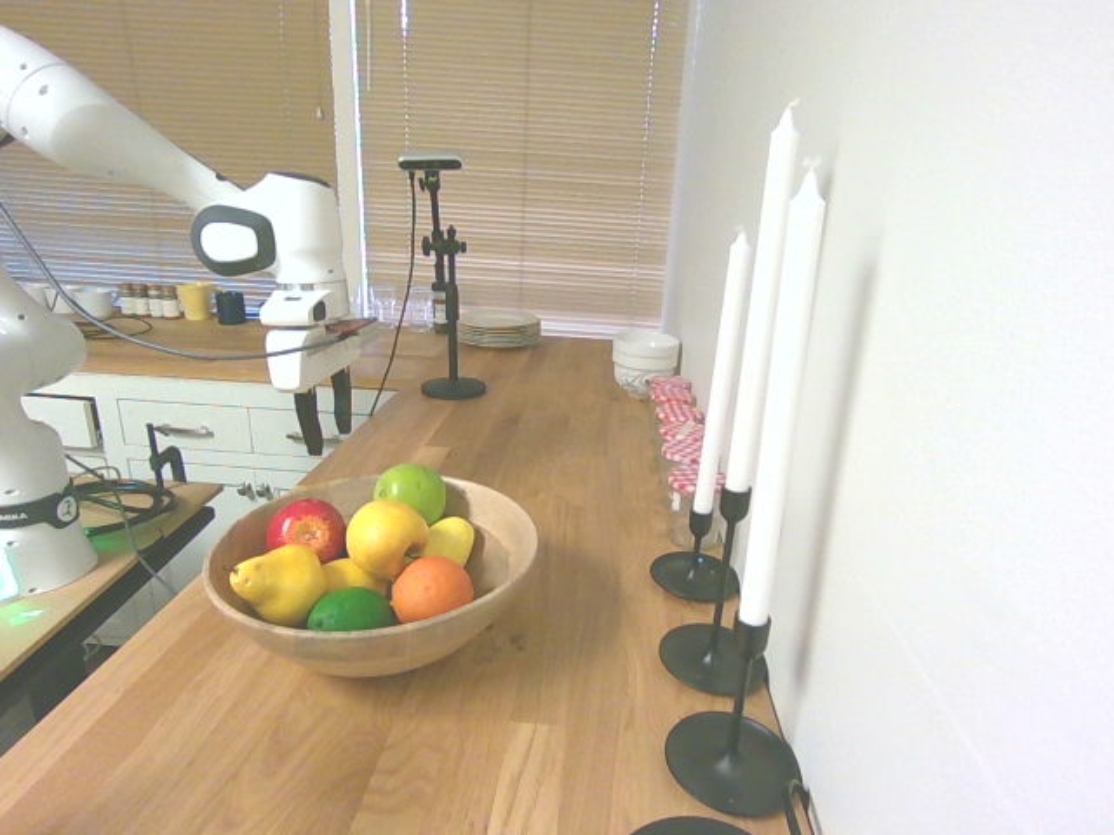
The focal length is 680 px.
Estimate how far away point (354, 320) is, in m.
0.979
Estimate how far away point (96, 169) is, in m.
0.837
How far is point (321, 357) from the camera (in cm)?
87.9
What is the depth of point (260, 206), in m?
0.823
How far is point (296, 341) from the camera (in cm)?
81.3
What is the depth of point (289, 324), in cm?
81.4
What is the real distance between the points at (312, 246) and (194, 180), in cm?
23.1
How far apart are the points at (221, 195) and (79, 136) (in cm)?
16.8
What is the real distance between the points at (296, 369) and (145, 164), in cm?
35.2
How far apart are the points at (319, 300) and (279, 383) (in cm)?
11.5
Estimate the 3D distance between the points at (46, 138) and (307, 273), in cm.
32.6
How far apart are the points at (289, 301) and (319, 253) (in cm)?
7.1
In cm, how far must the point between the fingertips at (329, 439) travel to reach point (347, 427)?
4.1
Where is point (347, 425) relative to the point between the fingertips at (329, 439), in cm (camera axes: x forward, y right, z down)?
3.5, 1.4, -1.9
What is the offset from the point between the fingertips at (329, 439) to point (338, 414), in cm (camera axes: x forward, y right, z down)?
3.1, 0.2, -3.4
